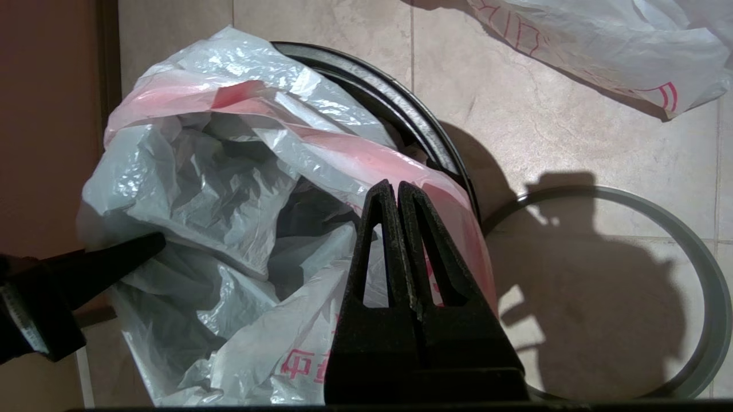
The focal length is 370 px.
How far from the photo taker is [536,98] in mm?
406

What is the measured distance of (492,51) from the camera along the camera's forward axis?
0.421 meters

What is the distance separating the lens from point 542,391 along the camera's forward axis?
1.399ft

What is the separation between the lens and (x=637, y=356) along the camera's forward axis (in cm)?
38.0

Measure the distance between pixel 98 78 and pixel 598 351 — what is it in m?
0.920

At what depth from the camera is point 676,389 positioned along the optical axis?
1.200 ft

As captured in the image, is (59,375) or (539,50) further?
(59,375)

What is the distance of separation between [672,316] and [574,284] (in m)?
0.091

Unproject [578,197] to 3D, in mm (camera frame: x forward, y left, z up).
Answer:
(394, -228, 11)

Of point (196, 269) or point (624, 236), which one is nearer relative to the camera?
point (196, 269)

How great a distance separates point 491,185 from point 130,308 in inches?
14.59

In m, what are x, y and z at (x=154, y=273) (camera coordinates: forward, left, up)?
(0.243, 0.140, -0.044)

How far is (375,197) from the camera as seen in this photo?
11.7 cm

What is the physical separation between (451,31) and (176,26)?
0.492 meters

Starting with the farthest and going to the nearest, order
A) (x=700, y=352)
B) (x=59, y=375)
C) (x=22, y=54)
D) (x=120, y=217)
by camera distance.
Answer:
(x=59, y=375) > (x=22, y=54) > (x=700, y=352) > (x=120, y=217)

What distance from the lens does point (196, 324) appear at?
10.10 inches

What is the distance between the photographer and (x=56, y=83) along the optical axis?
64.5 centimetres
